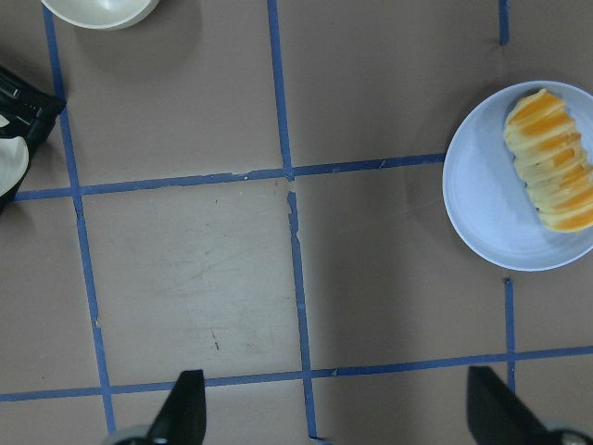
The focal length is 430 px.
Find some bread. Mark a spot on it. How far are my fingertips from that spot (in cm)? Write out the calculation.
Where the fingertips would meet: pixel (332, 378), depth: about 16.0 cm
Bread: pixel (552, 160), depth: about 42.8 cm
Ahead = object depth - fingertip depth = 42.8 - 16.0 = 26.8 cm
Right of the fingertips: about 24.1 cm
Down from the fingertips: about -12.1 cm
Total distance = sqrt(ahead^2 + right^2 + down^2) = sqrt(26.8^2 + 24.1^2 + (-12.1)^2) = 38.0 cm
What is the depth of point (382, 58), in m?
0.46
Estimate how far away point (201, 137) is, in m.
0.47
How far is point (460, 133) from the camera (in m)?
0.45
